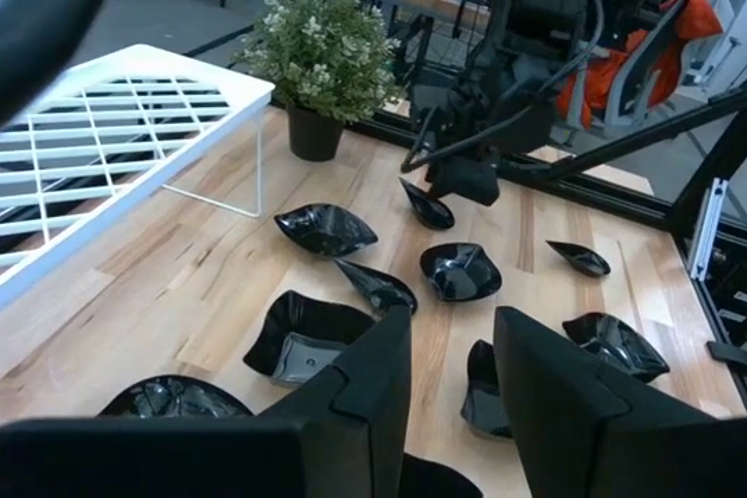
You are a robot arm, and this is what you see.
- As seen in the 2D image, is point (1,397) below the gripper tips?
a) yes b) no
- a) yes
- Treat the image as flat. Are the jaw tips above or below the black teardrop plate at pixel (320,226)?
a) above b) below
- b) below
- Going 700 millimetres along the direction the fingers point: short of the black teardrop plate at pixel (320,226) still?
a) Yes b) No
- b) No
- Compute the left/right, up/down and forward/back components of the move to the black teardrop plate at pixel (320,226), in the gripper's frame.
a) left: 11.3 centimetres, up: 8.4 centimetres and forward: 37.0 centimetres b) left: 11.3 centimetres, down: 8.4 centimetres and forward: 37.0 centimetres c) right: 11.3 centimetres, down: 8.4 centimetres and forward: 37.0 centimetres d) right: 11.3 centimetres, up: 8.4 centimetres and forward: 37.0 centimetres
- b) left: 11.3 centimetres, down: 8.4 centimetres and forward: 37.0 centimetres
